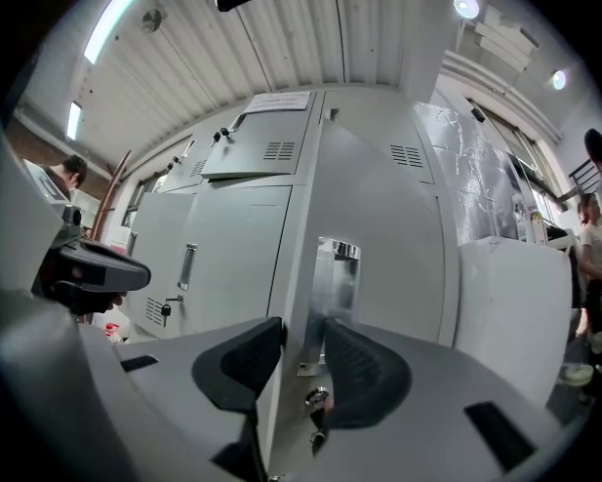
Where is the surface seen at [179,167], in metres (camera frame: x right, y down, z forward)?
(-0.483, -0.295, 0.460)

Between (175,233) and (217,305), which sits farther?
(175,233)

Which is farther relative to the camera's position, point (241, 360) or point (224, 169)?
point (224, 169)

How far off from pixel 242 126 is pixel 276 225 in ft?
1.201

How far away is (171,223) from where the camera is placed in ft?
1.128

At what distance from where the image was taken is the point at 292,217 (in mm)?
273

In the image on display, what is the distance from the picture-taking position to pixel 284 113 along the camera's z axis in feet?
1.235

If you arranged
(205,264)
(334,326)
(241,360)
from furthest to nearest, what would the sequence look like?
(205,264), (334,326), (241,360)

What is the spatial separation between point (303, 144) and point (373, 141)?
0.164 m

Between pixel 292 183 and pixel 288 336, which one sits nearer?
pixel 288 336

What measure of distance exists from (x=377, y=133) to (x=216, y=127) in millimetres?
605

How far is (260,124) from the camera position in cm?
37.0

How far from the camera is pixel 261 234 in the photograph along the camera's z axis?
27.6 centimetres

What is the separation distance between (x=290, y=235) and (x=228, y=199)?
0.185 metres

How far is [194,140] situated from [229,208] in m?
0.520

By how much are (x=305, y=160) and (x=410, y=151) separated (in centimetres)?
24.2

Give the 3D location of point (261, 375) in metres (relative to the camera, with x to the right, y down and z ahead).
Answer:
(-0.024, 0.081, 0.069)

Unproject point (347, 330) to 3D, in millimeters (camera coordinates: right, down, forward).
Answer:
(29, 56, 81)

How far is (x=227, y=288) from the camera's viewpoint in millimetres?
260

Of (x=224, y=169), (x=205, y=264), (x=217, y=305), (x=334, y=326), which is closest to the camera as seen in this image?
(x=334, y=326)

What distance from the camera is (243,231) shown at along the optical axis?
28.8cm

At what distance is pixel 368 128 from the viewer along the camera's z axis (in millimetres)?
305

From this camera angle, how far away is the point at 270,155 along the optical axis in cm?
32.6
